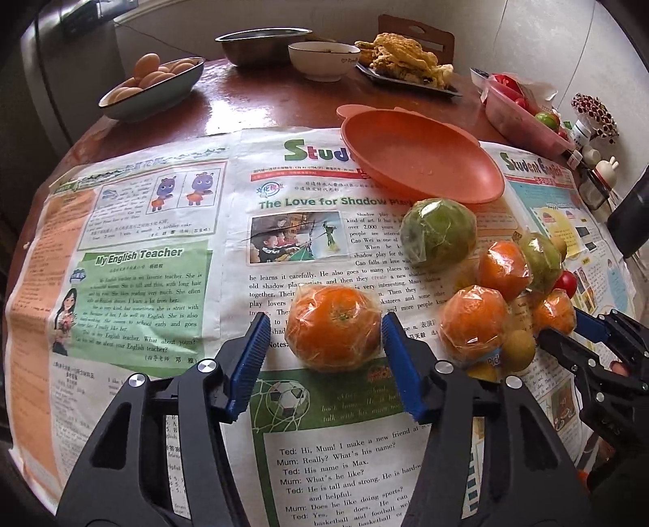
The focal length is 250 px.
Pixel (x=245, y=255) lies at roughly 5.8 in from the camera.
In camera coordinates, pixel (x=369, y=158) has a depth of 7.8 in.
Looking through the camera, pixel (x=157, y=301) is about 5.0 in away.
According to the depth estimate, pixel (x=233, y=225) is 6.2 in from the camera.
